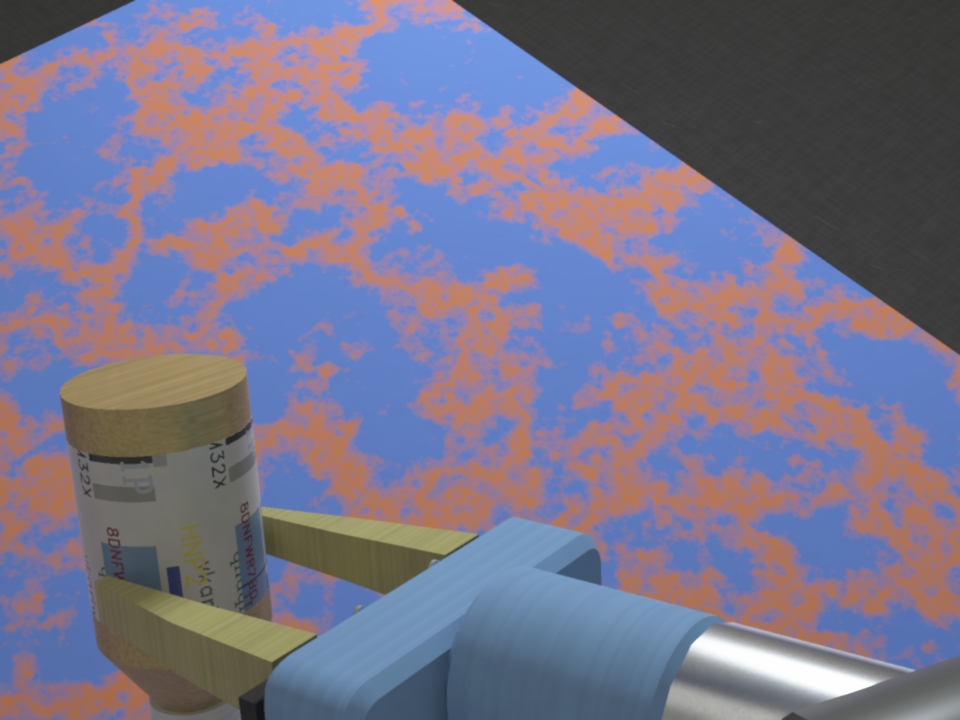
distance from the point at 135,707 to the bottle located at 168,500? Roughly is fine. -> 23 cm.
distance from the point at 184,561 to the point at 937,56? Roughly is fine. -> 185 cm.
distance from the point at 494,689 to the point at 791,190? Roughly is fine. -> 157 cm.
distance from the point at 419,675 to the point at 535,679? Roughly is fine. -> 3 cm.
ok so the bottle located at 168,500 and the point at 535,679, which one is further away from the camera in this shot -> The bottle located at 168,500.
is the point at 791,190 further away than 140 cm from cam
Yes or no? -> Yes.
Which is at less depth: the point at 937,56 or the point at 184,561? -> The point at 184,561.
